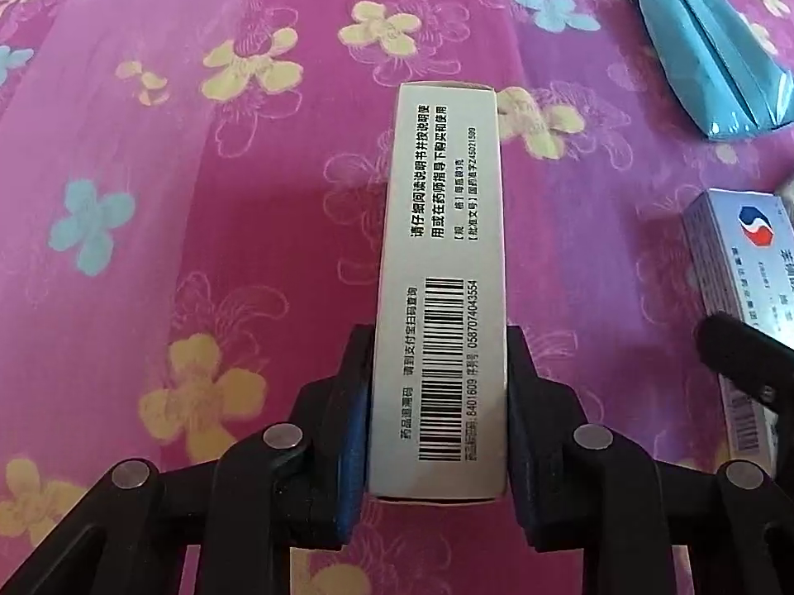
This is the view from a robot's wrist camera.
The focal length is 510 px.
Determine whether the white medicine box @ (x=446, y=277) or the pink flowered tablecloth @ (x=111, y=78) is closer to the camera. the white medicine box
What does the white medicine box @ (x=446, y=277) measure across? 2.7 centimetres
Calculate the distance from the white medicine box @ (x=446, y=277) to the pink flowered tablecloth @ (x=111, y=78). 18.2 centimetres
